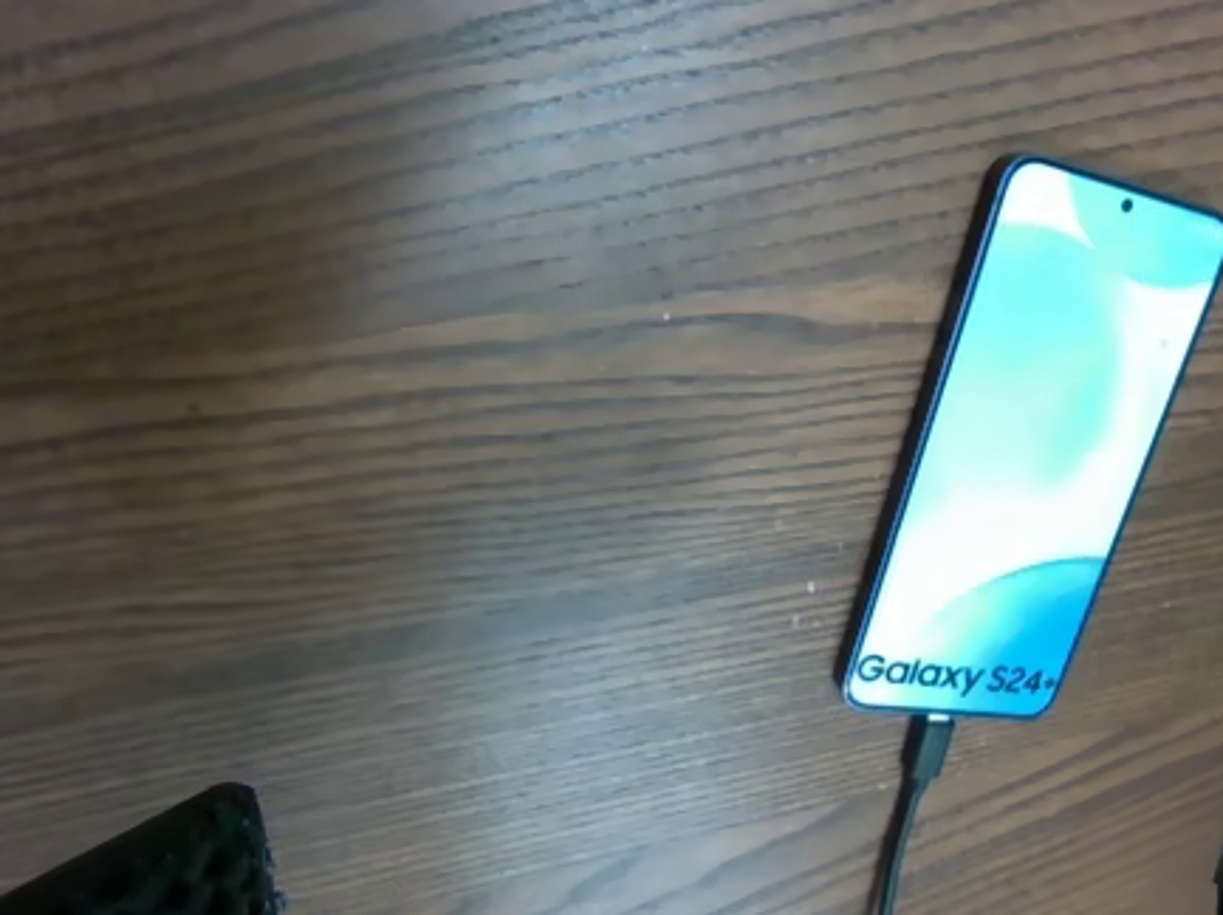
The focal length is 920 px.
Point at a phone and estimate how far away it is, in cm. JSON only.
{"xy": [1091, 255], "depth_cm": 23.8}
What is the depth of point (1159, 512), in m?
0.287
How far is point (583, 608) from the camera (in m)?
0.243
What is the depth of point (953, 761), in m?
0.301
